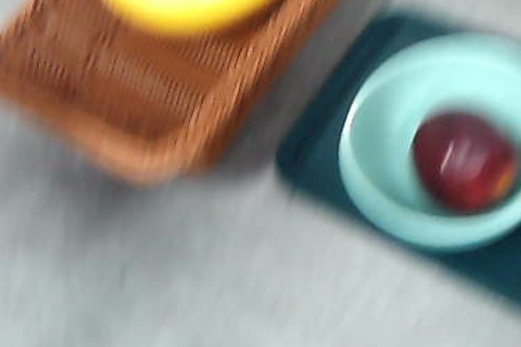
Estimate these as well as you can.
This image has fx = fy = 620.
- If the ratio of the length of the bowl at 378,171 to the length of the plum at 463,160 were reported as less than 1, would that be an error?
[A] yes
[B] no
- A
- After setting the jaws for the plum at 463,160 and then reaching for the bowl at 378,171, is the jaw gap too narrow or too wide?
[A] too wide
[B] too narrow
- B
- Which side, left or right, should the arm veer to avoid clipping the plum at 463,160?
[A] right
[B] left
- B
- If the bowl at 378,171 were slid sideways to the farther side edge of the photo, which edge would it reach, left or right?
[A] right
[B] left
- B
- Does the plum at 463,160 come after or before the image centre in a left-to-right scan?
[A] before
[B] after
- B
